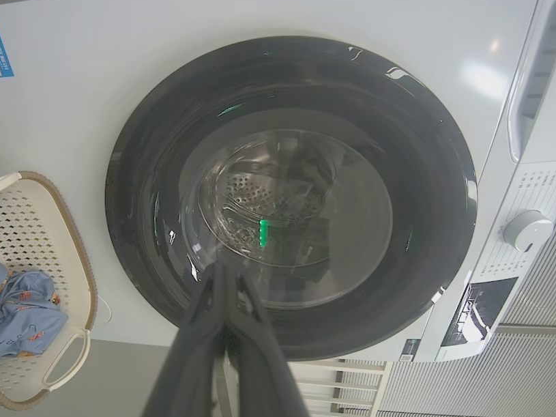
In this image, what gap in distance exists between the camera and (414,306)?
1.552ft

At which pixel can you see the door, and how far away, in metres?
(289, 198), 0.487 metres

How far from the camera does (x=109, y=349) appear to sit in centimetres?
80.3

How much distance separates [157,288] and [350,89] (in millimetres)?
373

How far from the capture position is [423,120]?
1.156ft

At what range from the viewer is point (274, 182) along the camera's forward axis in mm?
473

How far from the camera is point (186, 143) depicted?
0.391 meters

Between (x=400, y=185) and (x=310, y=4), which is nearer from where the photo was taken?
(x=310, y=4)

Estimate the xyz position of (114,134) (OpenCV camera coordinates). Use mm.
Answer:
(-202, -92, 396)

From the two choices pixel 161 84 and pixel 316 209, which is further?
pixel 316 209

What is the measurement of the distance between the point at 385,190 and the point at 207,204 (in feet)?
0.793

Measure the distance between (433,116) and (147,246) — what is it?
14.88 inches

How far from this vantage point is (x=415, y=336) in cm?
57.1

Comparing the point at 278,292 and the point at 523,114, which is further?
the point at 278,292

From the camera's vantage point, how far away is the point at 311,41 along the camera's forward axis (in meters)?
0.320

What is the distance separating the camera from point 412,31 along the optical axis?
0.330 metres

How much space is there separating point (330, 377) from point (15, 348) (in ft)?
5.316

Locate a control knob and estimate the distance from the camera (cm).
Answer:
(527, 229), 43.8 cm

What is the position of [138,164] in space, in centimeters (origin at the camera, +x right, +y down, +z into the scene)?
(-16.8, -5.4, 38.9)
